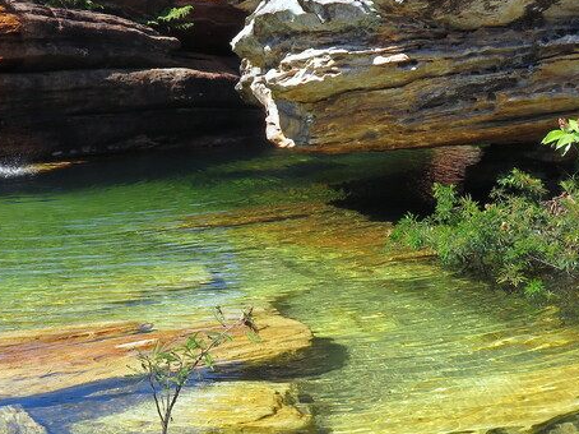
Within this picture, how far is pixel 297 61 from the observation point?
1056 centimetres

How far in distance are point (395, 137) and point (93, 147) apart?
939cm

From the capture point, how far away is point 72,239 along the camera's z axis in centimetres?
1009

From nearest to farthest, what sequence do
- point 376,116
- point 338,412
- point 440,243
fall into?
point 338,412, point 440,243, point 376,116

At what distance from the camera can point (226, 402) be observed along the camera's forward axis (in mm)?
4710

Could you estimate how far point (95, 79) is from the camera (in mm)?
17823

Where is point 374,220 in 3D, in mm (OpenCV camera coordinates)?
(1077, 50, 11018)

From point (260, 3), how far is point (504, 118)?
11.7 feet

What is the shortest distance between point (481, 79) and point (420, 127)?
965 millimetres

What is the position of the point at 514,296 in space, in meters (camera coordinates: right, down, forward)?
(1.89, 0.68, 7.31)

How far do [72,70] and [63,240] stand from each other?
8504mm

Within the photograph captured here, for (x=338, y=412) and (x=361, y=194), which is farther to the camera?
(x=361, y=194)

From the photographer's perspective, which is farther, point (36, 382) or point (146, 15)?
point (146, 15)

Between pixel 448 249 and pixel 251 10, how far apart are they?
18.0ft

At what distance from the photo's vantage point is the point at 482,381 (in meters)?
5.18

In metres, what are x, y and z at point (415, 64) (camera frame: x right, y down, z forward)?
(1.41, -1.72, 9.88)

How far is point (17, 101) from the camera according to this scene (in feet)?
55.7

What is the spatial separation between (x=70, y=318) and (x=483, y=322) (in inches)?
127

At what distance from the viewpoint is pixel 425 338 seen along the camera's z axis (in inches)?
240

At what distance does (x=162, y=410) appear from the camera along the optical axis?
14.8 feet

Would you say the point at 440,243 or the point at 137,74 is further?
the point at 137,74

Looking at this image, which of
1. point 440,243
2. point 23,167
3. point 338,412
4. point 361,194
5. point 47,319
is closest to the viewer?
point 338,412

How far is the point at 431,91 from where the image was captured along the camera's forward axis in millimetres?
10157
